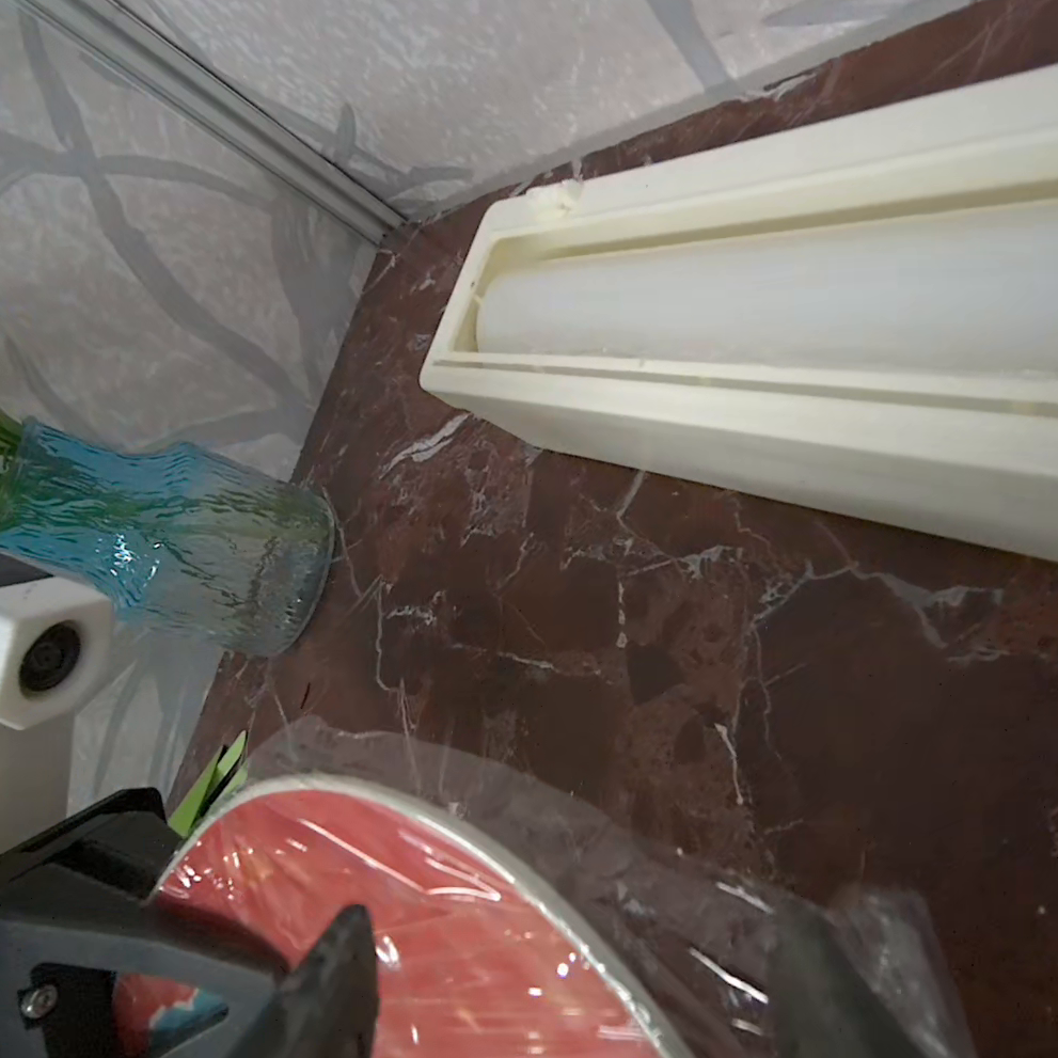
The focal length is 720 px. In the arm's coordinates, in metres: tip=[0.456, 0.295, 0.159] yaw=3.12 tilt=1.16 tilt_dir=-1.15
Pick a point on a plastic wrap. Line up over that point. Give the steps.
Plastic wrap: pixel (571, 953)
Spot straight below the gripper: (969, 953)
Gap right in the image ≈ -0.023 m
Gap up in the image ≈ -0.002 m
Image right, in the arm's axes = (cos(yaw), sin(yaw)) = (cos(3.12), sin(3.12)) = (-1.000, 0.022)
Image up, in the arm's axes = (-sin(yaw), cos(yaw)) = (-0.022, -1.000)
Move = gap right × image right + gap up × image up = -0.023 × (-1.000, 0.022) + (-0.002) × (-0.022, -1.000) = (0.023, 0.001) m
Target = tip + move = (0.456, 0.295) + (0.023, 0.001) = (0.479, 0.296) m
Length of the move = √(0.023² + 0.001²) = 0.023 m
Lined up before moving (within 0.02 m)? 0.023 ≥ 0.02, so no
